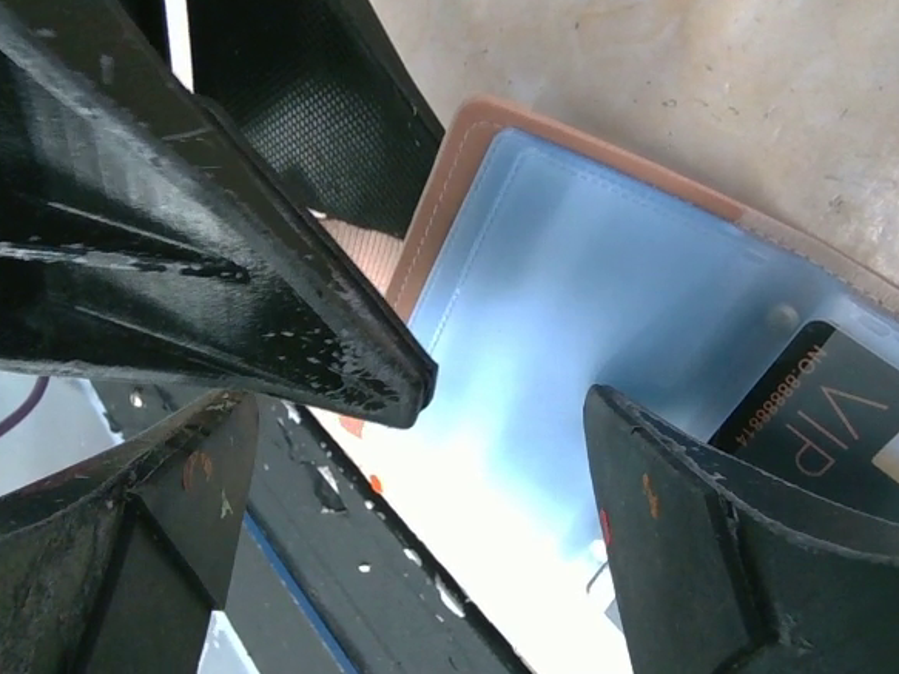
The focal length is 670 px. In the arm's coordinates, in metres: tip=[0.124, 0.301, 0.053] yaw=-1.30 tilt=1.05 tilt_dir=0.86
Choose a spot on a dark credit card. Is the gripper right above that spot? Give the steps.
Dark credit card: at (839, 426)
Going straight down, the gripper lands at: (502, 383)
Offset right in the picture ≈ 0.076 m
Offset up in the picture ≈ 0.001 m
Picture right, in the arm's axes = (cos(yaw), sin(yaw)) = (cos(-1.30), sin(-1.30)) = (0.267, -0.964)
Picture up, in the arm's axes = (-sin(yaw), cos(yaw)) = (0.964, 0.267)
Move = offset right × picture right + offset up × picture up = 0.076 × (0.267, -0.964) + 0.001 × (0.964, 0.267) = (0.021, -0.073) m
New position = tip + move = (0.124, 0.301) + (0.021, -0.073) = (0.145, 0.228) m
Distance to move = √(0.021² + (-0.073)²) = 0.076 m
Lined up (within 0.02 m)? 0.076 ≥ 0.02, so no
